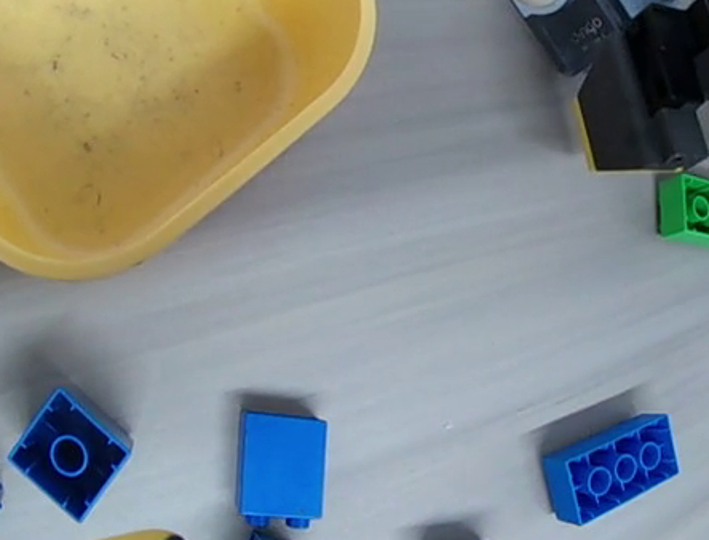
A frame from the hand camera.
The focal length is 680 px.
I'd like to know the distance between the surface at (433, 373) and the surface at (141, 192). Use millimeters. 140 mm.
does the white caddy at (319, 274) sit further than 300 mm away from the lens No white caddy in this image.
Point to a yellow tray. (106, 32)
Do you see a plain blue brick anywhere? Yep.
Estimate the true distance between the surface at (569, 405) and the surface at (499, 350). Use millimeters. 46 mm.
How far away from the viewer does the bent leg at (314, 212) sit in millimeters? Not in frame.
